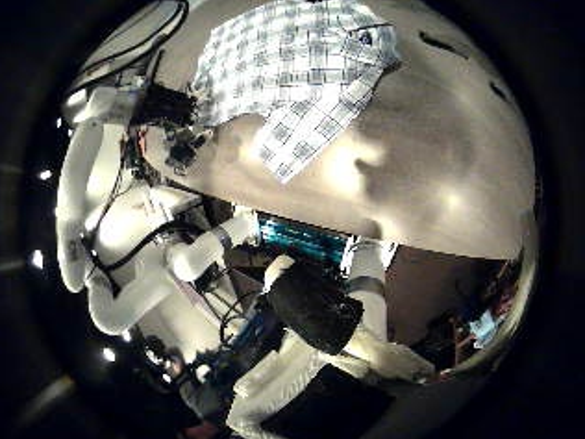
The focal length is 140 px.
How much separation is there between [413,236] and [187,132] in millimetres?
585

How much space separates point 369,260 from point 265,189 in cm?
30.8

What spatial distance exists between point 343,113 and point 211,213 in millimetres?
2132

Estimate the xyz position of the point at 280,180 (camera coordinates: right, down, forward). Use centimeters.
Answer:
(-2.7, -8.8, 30.8)

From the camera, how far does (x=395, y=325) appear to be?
1288mm

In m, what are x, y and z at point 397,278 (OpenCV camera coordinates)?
(0.995, 0.564, 1.079)

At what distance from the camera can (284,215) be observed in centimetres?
34.6

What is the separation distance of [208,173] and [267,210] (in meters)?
0.262

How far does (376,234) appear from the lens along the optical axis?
26.0 cm

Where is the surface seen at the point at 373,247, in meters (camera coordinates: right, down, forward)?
(0.221, 0.077, 0.350)

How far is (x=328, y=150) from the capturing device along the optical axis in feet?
0.777

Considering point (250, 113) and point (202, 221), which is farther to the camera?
point (202, 221)

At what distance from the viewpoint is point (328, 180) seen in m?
0.261

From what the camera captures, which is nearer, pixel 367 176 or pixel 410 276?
pixel 367 176

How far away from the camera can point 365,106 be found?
0.174m

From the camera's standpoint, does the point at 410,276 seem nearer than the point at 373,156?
No

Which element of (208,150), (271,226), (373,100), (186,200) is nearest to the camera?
(373,100)

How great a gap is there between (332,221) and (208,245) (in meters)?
0.357

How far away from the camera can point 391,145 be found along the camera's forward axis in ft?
0.605

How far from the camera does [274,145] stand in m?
0.276

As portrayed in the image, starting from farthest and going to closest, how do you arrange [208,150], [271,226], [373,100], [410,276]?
[410,276]
[271,226]
[208,150]
[373,100]

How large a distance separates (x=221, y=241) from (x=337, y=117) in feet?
1.465

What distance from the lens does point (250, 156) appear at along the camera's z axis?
314mm
